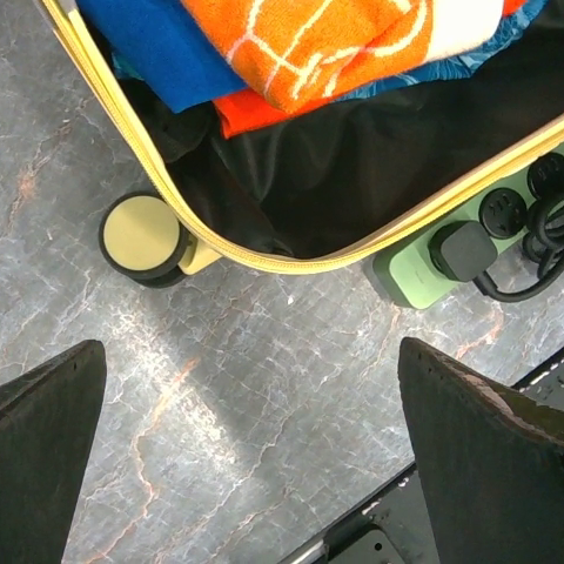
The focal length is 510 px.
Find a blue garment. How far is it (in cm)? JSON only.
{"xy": [149, 28], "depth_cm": 27.6}
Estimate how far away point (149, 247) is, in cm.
30.4
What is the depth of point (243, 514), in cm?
38.0
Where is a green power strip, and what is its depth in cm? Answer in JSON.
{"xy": [415, 284], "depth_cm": 35.6}
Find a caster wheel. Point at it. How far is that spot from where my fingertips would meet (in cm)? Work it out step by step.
Where the fingertips would meet: at (249, 347), depth ≈ 14.9 cm
Caster wheel: at (142, 232), depth ≈ 30.6 cm
Ahead = object depth - fingertip depth = 30.6 - 14.9 = 15.7 cm
Right of the fingertips ≈ -6.6 cm
Down from the fingertips ≈ -5.0 cm
Distance = sqrt(ahead^2 + right^2 + down^2) = sqrt(15.7^2 + (-6.6)^2 + (-5.0)^2) = 17.7 cm
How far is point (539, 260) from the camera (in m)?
0.379
